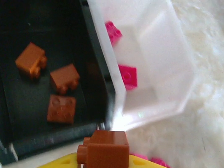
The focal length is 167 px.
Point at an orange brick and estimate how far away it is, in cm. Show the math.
Pixel: (108, 156)
Edges: (77, 166), (128, 166)
Size in pixels = 128 - 77 = 51 px
Real size ≈ 2.3 cm
Distance = focal length * real size / size in pixels = 167 * 2.3 / 51 = 7.5 cm
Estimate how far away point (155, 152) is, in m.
0.25
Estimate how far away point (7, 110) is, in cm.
20.0
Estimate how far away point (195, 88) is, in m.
0.31
